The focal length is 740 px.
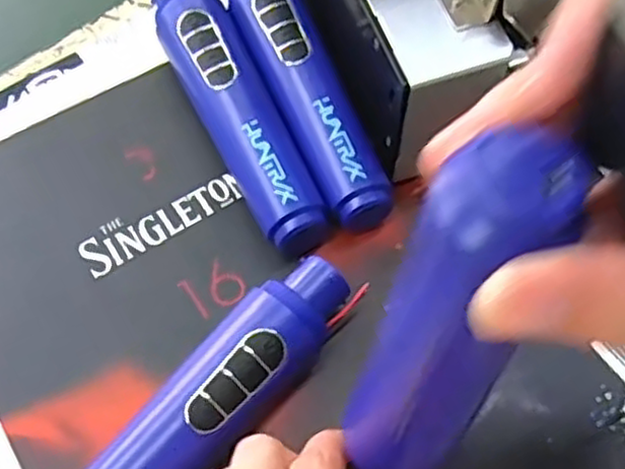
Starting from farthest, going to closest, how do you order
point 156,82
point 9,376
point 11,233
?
1. point 156,82
2. point 11,233
3. point 9,376

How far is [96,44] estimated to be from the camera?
16.94 inches

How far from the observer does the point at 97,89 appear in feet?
1.35

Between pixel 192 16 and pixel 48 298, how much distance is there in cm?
16.1

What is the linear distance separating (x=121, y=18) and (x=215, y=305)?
19.6 cm

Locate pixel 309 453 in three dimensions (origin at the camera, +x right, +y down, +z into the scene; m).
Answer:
(-0.001, 0.078, 0.258)

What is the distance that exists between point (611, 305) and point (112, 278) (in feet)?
0.87

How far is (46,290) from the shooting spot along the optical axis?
355 mm

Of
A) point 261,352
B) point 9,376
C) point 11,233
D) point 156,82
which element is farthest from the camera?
point 156,82

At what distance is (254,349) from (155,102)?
17.3 centimetres

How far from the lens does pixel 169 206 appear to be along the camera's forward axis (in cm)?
37.6

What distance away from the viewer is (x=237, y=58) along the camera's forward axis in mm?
378

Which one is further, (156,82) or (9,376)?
(156,82)

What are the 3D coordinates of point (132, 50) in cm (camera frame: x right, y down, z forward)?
(-10.3, -10.4, 42.4)

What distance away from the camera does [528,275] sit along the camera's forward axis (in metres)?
0.14

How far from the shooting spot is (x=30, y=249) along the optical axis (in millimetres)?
365

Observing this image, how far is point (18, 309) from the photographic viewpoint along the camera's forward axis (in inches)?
13.79

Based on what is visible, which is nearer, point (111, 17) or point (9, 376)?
point (9, 376)

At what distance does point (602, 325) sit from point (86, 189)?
0.973 feet

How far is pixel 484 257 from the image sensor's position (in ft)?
0.49

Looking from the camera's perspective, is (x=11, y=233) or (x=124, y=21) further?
(x=124, y=21)

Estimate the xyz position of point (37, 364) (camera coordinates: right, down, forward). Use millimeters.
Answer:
(-129, 61, 337)

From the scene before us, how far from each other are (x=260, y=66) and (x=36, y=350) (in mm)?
180
